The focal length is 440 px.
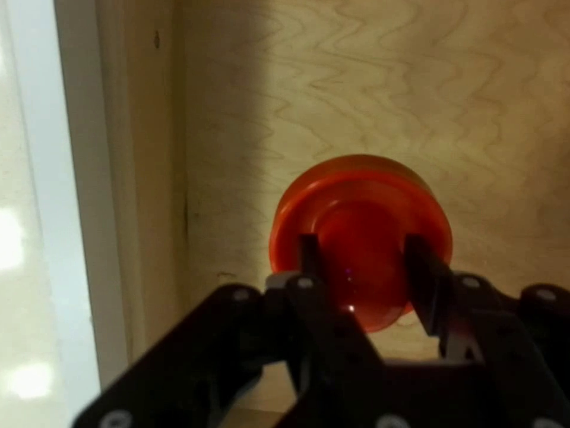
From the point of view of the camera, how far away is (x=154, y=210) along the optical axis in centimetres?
25.1

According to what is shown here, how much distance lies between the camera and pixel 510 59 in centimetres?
27.5

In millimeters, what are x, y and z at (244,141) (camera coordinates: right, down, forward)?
(-28, -51, 304)

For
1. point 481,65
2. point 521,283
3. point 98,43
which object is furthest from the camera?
point 521,283

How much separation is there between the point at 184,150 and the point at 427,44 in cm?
17.4

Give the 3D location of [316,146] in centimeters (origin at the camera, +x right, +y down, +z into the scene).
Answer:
(2.2, -4.7, 30.6)

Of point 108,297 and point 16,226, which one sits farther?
point 16,226

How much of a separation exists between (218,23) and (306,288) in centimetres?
21.1

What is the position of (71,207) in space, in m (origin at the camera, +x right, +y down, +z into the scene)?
(-0.089, -0.003, 0.180)

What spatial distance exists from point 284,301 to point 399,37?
0.703ft

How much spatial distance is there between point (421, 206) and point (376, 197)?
1.8 centimetres

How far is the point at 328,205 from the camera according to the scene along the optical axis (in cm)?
17.1

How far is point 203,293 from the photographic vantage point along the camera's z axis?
0.370 metres

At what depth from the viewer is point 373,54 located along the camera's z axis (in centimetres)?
27.9

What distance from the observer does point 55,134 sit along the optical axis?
16.9 centimetres

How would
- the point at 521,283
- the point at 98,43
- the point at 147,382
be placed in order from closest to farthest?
the point at 147,382 → the point at 98,43 → the point at 521,283

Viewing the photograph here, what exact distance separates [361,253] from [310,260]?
0.024m

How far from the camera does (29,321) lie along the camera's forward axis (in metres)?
0.382

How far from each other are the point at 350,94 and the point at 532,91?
11.5cm

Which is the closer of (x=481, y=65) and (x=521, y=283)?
(x=481, y=65)

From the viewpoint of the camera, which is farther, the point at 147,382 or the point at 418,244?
the point at 418,244

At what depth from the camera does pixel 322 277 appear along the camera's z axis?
0.447ft

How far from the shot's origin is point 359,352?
0.090m
